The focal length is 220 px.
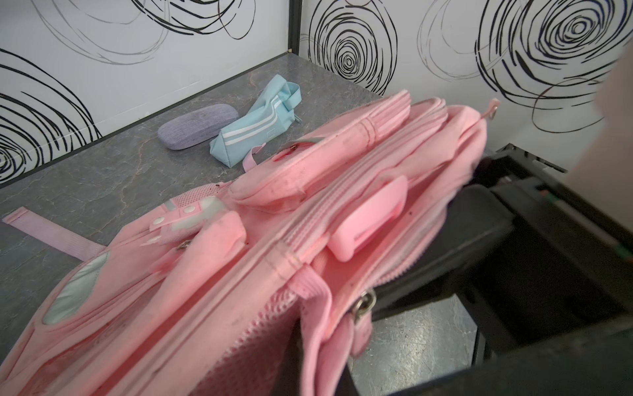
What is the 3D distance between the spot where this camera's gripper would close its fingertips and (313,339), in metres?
0.032

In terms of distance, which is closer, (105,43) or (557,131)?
(105,43)

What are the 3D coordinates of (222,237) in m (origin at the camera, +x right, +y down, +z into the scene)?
(-0.037, 0.014, 0.090)

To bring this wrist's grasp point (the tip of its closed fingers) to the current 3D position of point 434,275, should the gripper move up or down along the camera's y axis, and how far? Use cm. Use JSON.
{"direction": "up", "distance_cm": 2.4}

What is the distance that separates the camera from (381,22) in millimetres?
607

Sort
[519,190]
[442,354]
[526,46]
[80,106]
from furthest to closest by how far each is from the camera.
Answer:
[526,46] → [80,106] → [442,354] → [519,190]

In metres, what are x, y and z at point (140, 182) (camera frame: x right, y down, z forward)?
(-0.305, -0.031, 0.386)

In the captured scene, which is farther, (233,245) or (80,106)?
(80,106)

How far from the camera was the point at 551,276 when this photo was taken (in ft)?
0.250

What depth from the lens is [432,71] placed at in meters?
0.603

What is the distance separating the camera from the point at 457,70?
572 millimetres

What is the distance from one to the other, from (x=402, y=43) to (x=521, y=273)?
69.6 cm

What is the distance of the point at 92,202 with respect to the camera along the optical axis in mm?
354

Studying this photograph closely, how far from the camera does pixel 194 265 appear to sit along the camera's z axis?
0.082 metres

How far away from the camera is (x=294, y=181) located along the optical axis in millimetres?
107

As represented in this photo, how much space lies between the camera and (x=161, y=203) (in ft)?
1.208

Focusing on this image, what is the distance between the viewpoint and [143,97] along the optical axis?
19.28 inches

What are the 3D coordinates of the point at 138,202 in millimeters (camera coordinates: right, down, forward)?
(-291, 1, 365)

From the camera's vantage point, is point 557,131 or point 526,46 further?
point 557,131

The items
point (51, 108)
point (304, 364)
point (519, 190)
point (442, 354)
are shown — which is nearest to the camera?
point (304, 364)

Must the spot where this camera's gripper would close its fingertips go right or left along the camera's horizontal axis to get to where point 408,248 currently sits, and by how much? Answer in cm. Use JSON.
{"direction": "right", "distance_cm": 3.5}

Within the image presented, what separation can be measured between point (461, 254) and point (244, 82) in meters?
0.661

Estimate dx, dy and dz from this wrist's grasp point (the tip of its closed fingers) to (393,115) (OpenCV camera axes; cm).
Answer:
(4.1, -9.2, 1.7)

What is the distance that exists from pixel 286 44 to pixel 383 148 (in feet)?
2.741

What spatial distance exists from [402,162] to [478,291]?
7.5 cm

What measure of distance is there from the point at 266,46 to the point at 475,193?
0.789 meters

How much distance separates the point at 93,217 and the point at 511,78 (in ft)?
2.892
